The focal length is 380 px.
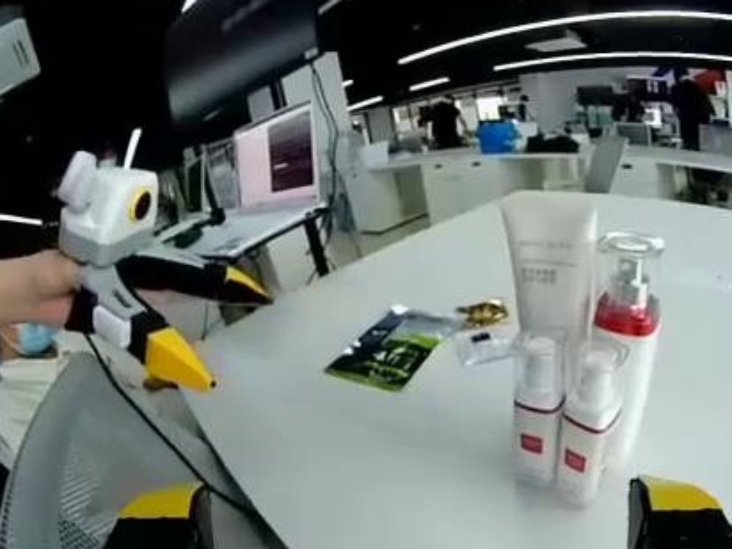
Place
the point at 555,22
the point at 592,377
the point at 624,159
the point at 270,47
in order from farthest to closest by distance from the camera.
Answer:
the point at 555,22, the point at 624,159, the point at 270,47, the point at 592,377

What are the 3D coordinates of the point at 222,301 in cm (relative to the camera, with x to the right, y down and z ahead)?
(-12.2, 2.0, 30.4)

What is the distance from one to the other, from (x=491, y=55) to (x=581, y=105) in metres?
1.48

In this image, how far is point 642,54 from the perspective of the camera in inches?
136.93

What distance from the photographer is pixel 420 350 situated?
428 mm

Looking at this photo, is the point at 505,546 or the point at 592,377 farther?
the point at 505,546

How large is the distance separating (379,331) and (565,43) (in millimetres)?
5640

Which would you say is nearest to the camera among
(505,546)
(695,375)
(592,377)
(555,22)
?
(592,377)

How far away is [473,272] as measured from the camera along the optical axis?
617 mm

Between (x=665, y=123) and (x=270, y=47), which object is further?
(x=665, y=123)

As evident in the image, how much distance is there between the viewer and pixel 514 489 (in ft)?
0.72

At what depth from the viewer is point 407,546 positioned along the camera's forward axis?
7.92 inches

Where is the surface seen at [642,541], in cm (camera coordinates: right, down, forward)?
(6.6, 6.3, 5.5)

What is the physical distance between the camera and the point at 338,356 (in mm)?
467

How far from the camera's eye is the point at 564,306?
0.675 ft

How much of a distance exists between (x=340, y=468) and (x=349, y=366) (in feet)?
0.52

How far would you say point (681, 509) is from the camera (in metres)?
0.06

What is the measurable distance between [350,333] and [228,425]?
0.21 meters

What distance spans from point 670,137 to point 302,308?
4.71m

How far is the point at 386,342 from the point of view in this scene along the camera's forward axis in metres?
0.47

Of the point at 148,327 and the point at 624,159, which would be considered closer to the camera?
the point at 148,327

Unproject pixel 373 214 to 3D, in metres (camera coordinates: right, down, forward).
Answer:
(0.075, -0.639, 3.948)

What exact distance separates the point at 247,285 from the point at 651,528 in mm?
319
